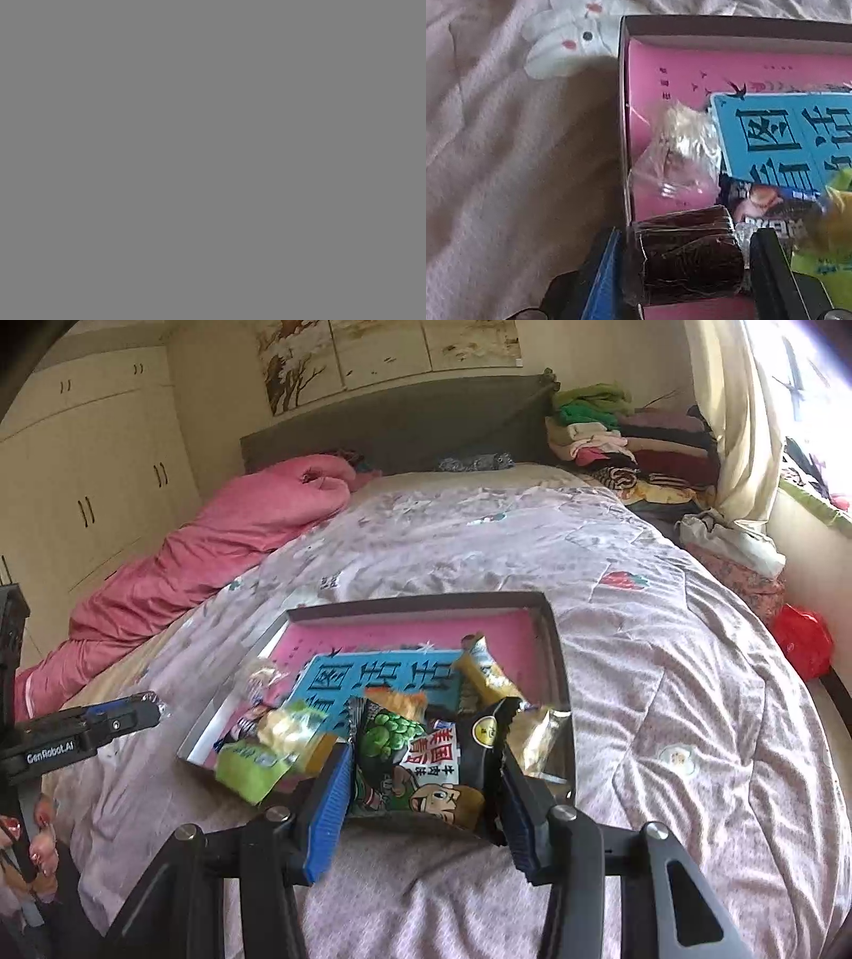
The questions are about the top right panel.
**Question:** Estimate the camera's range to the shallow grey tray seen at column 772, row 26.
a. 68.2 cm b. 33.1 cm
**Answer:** b

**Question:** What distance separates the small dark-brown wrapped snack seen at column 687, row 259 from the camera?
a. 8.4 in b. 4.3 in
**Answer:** b

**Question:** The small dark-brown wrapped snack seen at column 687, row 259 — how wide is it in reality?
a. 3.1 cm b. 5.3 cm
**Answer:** a

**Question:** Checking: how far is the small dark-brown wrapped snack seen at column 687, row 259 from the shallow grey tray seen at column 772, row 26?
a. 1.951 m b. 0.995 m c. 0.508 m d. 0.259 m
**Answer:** d

